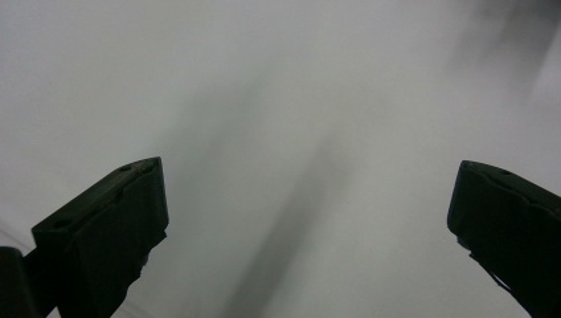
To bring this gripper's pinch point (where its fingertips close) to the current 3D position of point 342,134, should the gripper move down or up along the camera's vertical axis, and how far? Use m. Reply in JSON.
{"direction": "up", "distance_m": 0.026}

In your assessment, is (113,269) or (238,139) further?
(238,139)

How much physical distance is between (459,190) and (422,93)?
0.164m

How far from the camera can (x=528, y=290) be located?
67 millimetres

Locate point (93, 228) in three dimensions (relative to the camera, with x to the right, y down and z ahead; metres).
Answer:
(-0.040, 0.015, 0.060)

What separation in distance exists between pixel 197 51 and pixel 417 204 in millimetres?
201

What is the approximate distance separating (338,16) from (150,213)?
0.228 meters

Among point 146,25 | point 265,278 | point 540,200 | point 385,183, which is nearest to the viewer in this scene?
point 540,200

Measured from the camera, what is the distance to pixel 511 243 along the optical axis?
70 mm

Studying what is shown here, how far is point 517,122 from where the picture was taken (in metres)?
0.221

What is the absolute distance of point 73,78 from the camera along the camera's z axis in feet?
0.703

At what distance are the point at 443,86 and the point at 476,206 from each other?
18.1 cm

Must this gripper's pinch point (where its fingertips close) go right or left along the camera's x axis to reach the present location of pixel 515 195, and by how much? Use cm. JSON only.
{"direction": "right", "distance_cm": 4.6}

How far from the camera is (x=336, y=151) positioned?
20.8 centimetres

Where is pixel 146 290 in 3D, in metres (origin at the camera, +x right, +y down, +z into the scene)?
(-0.084, 0.082, 0.177)

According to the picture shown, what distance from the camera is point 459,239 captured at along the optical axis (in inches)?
3.36

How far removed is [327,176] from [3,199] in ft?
0.711

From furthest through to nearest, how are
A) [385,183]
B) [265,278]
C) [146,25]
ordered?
[146,25]
[385,183]
[265,278]

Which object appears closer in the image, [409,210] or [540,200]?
[540,200]

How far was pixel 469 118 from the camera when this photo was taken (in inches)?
8.67

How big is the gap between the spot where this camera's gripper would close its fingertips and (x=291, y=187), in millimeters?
87

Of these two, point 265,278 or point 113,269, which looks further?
point 265,278

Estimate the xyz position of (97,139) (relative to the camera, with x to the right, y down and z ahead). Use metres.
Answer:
(-0.130, -0.014, 0.202)

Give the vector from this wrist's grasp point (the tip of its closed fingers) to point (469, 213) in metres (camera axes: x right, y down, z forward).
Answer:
(0.044, 0.008, -0.032)

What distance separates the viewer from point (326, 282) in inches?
7.24

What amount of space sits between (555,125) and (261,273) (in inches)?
9.83

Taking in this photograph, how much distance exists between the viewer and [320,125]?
21.3 cm
